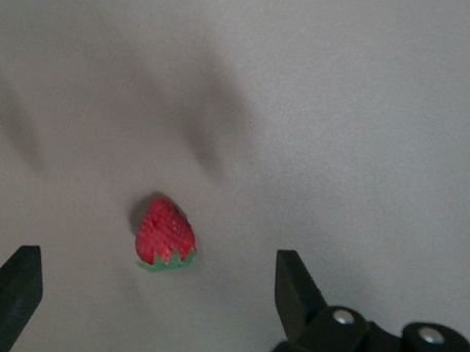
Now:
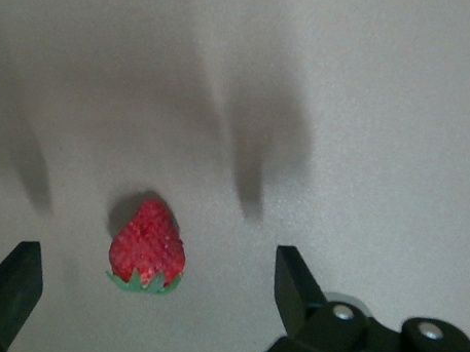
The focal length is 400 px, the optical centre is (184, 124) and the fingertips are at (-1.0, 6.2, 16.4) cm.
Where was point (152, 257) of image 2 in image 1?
[166, 240]
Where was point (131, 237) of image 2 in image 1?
[146, 230]
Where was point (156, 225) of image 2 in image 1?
[164, 215]
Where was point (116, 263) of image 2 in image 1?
[141, 252]
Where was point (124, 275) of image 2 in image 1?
[149, 259]
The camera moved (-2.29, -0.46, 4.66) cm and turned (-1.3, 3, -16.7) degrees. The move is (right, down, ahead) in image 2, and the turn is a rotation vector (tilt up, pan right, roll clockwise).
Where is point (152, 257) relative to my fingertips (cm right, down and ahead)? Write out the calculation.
Same point in image 1: (166, 240)
Lens distortion: small
Without the rotation = (166, 240) rotated by (1.3, -3, 16.7) degrees = (114, 218)
Parallax in y = 218 - 257 = -39 px
Pixels from centre = 218 - 124 = 94 px
Depth = (focal length · move down - pixels from centre · move ahead) / parallax = (400 · (-0.46) - 94 · 4.66) / (-39) = (-184 - 438.04) / (-39) = -622.04 / (-39) = 15.9 cm
Right of the camera = (x - centre x) · depth / focal length = (152 - 184) · 15.9 / 400 = -1.3 cm
Down from the camera = (y - centre y) · depth / focal length = (257 - 124) · 15.9 / 400 = 5.3 cm
From the fingertips = (right, down, depth) - fingertips = (-1.3, 5.3, 15.9) - (-1.0, 6.2, 16.4) = (-0.3, -0.9, -0.5) cm
If I closed now, would that point be between the fingertips? yes
